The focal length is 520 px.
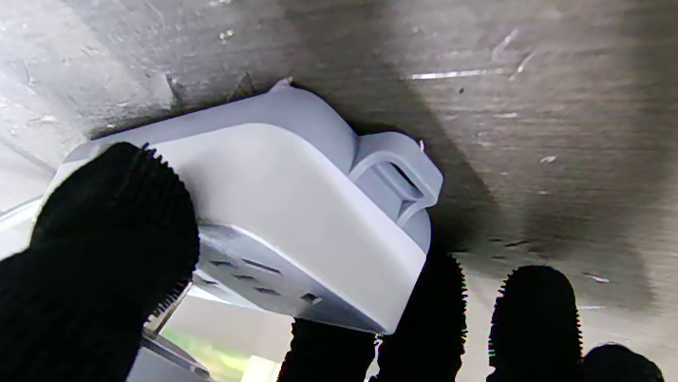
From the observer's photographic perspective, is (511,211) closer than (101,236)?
No

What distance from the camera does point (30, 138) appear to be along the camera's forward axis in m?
0.190

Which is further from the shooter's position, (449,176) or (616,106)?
(449,176)

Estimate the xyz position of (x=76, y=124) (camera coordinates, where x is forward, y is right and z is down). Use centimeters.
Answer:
(15.8, -7.5, -1.8)

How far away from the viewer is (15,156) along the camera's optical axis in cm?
22.2

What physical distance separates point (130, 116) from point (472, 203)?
0.087 meters

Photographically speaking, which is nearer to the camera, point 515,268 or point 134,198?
point 134,198

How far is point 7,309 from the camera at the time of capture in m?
0.060

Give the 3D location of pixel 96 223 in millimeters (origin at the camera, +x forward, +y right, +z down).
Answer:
(75, -34, 5)

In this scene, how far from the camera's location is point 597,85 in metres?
0.065

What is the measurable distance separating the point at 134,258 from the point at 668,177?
7.6 centimetres

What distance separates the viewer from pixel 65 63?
12.4cm

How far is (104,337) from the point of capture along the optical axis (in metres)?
0.063

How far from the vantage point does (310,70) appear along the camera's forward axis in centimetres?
8.8

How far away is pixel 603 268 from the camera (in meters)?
0.103

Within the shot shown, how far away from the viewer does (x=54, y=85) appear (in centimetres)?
13.9

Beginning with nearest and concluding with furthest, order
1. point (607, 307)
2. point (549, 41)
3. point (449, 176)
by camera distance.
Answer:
point (549, 41) < point (449, 176) < point (607, 307)

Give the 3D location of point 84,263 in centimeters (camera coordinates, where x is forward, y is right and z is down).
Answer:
(6.7, -3.2, 0.9)

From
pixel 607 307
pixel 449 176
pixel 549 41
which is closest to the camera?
pixel 549 41

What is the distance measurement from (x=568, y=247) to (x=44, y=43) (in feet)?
0.386

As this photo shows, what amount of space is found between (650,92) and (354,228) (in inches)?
1.98

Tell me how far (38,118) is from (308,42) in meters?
0.120

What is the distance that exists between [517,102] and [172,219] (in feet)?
0.176
